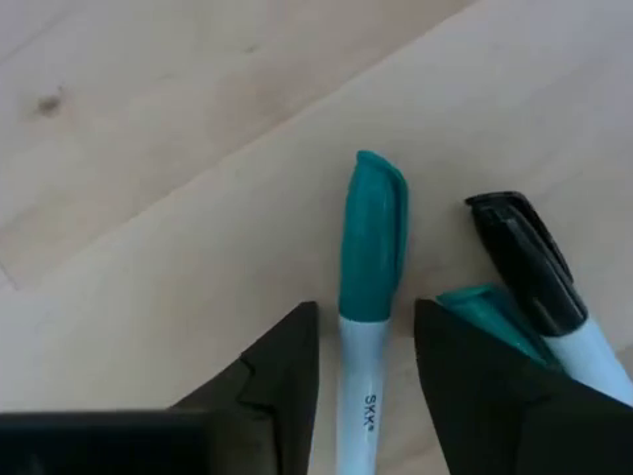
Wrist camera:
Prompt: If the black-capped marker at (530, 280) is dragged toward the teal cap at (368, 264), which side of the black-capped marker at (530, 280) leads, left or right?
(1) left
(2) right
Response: 1

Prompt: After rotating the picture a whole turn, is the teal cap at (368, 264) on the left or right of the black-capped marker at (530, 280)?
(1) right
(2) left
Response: 2

